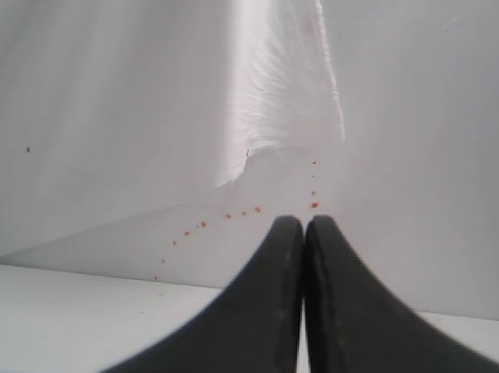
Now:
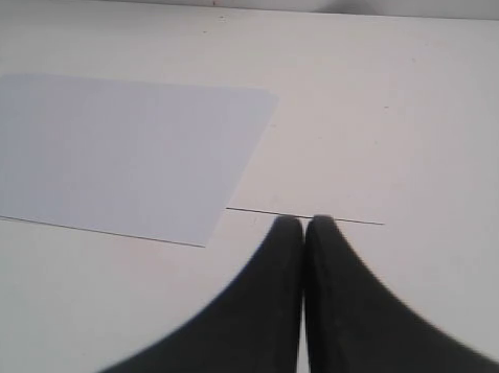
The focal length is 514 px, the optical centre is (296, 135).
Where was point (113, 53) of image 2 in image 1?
[45, 339]
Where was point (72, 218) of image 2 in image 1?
out of view
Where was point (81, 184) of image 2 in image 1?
out of view
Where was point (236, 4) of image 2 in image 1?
[178, 280]
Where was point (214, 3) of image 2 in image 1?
[156, 278]
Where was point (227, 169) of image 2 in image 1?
out of view
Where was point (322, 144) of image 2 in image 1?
out of view
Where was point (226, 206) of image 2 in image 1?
out of view
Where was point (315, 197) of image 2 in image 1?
out of view
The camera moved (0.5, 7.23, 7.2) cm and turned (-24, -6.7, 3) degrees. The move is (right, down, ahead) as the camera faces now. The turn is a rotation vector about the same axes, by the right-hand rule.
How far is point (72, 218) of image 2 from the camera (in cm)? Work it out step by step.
Same point in image 1: out of view, so can't triangulate
Depth ≈ 37.6 cm
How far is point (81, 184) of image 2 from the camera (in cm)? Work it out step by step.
Same point in image 1: out of view, so can't triangulate
Depth ≈ 40.8 cm
